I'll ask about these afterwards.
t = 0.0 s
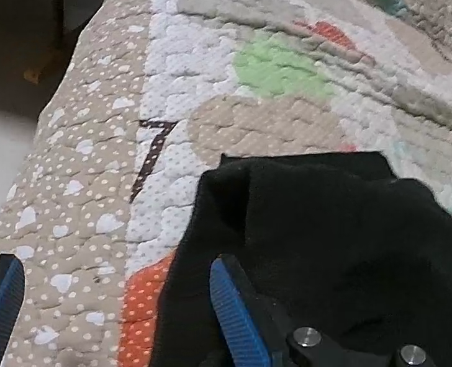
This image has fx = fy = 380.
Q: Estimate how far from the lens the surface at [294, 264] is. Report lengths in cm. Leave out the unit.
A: 14.4
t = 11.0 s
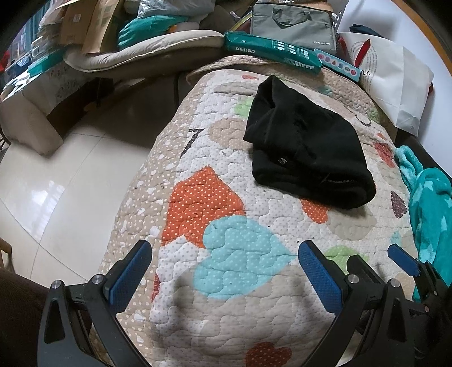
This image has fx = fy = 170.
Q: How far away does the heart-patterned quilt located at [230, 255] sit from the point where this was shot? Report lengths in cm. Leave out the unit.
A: 15.8
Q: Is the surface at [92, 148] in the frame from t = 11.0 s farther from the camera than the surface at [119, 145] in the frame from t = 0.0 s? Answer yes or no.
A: yes
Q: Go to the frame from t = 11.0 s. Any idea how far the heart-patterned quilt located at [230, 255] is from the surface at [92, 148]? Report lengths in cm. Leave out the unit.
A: 84.6
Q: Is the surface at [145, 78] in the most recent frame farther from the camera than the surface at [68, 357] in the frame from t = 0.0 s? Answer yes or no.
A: yes
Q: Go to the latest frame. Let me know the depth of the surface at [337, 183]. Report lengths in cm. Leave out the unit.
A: 18.6
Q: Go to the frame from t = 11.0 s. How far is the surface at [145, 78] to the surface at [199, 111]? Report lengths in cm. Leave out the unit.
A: 113.5
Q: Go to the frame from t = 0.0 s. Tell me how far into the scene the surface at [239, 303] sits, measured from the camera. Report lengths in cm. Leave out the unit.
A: 9.6
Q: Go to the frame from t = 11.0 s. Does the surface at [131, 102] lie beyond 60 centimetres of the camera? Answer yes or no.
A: yes
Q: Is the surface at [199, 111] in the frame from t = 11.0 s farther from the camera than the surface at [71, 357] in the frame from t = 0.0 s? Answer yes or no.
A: yes
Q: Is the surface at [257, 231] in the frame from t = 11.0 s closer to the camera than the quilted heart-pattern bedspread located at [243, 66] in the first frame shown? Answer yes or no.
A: yes
